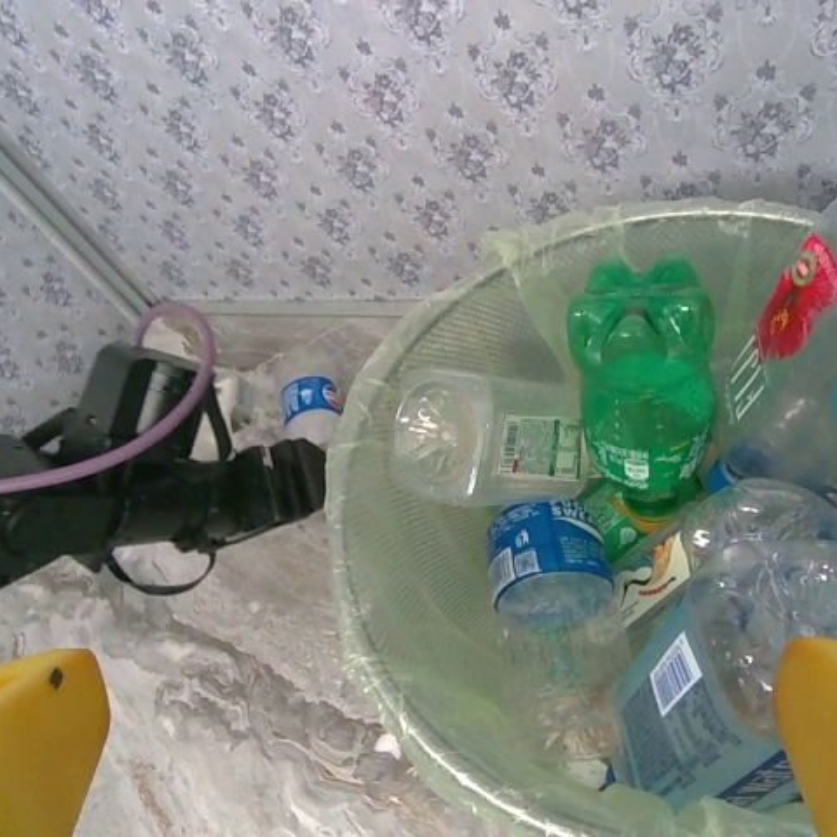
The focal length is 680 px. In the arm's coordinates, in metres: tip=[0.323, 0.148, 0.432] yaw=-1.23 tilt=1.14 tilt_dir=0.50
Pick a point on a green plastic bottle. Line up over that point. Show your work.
Green plastic bottle: pixel (635, 401)
Going straight down, the gripper lands at: (594, 820)
Gap right in the image: about 0.040 m
Gap up in the image: about 0.158 m
Image right, in the arm's axes = (cos(yaw), sin(yaw)) = (cos(-1.23), sin(-1.23)) = (0.334, -0.942)
Image up, in the arm's axes = (-sin(yaw), cos(yaw)) = (0.942, 0.334)
Move = gap right * image right + gap up * image up = 0.040 * (0.334, -0.942) + 0.158 * (0.942, 0.334) = (0.162, 0.015) m
Goal = tip + move = (0.323, 0.148) + (0.162, 0.015) = (0.485, 0.163) m
Distance to move = sqrt(0.162^2 + 0.015^2) = 0.163 m
Lined up before moving (within 0.02 m)? 0.163 >= 0.02, so no
